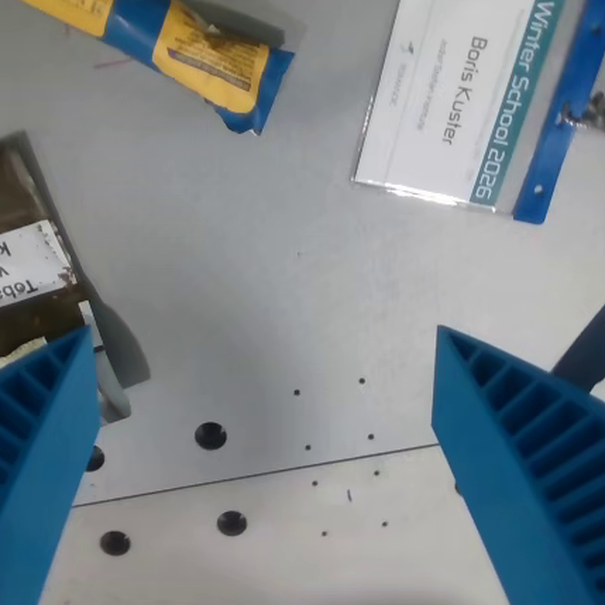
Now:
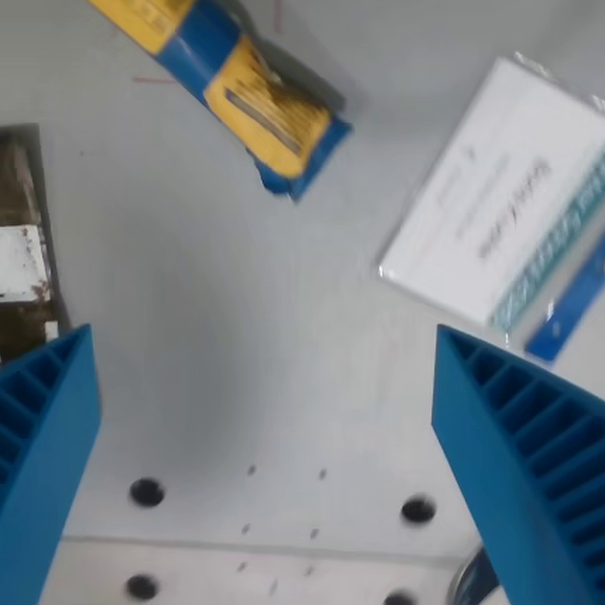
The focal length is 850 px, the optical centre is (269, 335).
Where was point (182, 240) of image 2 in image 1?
[176, 199]
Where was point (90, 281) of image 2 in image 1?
[107, 257]
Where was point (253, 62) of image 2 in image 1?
[187, 19]
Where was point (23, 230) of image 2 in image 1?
[37, 226]
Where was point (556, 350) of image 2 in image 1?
[544, 209]
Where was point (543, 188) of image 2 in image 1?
[486, 60]
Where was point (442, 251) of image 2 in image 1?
[410, 145]
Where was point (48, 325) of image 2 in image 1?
[81, 304]
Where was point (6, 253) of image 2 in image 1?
[29, 250]
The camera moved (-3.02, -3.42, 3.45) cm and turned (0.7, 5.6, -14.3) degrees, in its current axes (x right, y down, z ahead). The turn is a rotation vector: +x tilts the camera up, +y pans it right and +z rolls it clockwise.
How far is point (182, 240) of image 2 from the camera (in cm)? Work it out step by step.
Match in image 1: (176, 199)
Lens distortion: small
Corrected for the turn = (176, 199) rotated by (-0.7, -5.6, 14.3) degrees = (128, 178)
Parallax in y = 178 - 240 = -62 px
Pixels from centre = 178 - 335 = -157 px
Depth = (focal length * move down - pixels from centre * move ahead) / parallax = (850 * (-3.42) - (-157) * 3.45) / (-62) = (-2907 - (-541.65)) / (-62) = -2365.35 / (-62) = 38.2 cm
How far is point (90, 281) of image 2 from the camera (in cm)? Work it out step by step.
Match in image 1: (107, 257)
Lens distortion: small
Corrected for the turn = (107, 257) rotated by (-0.7, -5.6, 14.3) degrees = (44, 217)
Parallax in y = 217 - 281 = -64 px
Pixels from centre = 217 - 335 = -118 px
Depth = (focal length * move down - pixels from centre * move ahead) / parallax = (850 * (-3.42) - (-118) * 3.45) / (-64) = (-2907 - (-407.1)) / (-64) = -2499.9 / (-64) = 39.1 cm
